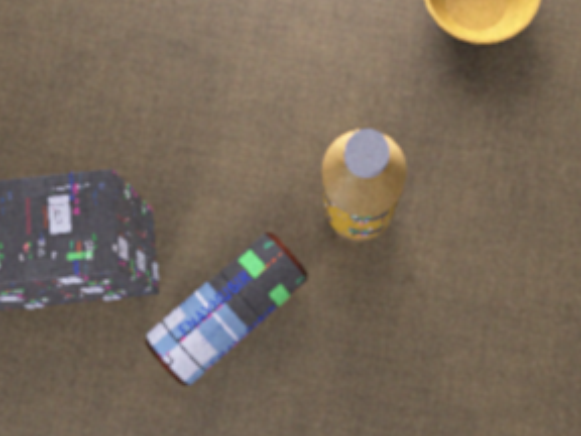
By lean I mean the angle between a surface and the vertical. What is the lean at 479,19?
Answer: 88°
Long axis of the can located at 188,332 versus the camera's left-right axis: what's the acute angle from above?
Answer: 41°
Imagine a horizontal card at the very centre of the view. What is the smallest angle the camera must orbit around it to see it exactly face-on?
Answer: 11°
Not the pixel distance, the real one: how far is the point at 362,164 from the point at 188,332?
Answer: 8 inches
